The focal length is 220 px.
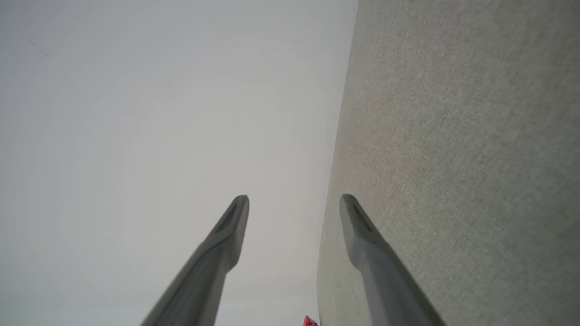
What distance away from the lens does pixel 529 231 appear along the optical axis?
10.5 centimetres

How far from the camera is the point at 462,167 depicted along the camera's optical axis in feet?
0.461

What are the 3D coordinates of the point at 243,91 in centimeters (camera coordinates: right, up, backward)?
(-11.4, 17.7, -55.5)

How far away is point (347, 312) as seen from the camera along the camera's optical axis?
0.349 metres

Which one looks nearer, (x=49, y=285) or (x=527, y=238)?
(x=527, y=238)

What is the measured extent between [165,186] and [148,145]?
0.139 metres

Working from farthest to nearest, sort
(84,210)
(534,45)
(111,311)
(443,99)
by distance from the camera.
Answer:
(111,311) → (84,210) → (443,99) → (534,45)

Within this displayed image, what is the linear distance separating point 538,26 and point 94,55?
2.317 feet

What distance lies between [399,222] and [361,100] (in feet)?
0.522

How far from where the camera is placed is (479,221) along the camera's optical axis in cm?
13.1

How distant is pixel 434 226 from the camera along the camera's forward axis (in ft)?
0.541

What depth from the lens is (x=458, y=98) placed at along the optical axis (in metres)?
0.142

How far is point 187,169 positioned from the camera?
65.6 centimetres

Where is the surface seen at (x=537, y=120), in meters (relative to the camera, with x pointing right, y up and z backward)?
(0.115, 0.020, -0.100)

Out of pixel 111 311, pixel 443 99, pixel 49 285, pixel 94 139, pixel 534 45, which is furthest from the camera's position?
pixel 111 311

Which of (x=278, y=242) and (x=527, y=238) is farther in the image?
(x=278, y=242)

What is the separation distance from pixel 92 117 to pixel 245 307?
0.962 meters

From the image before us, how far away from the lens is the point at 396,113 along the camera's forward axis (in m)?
0.208

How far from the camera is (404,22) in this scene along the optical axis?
194mm

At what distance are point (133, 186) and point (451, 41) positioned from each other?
2.607 feet

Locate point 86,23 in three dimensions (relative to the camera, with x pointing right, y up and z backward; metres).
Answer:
(-0.435, 0.300, -0.459)

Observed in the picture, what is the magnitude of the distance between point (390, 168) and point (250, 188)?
1.769 feet

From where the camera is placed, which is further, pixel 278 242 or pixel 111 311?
pixel 111 311
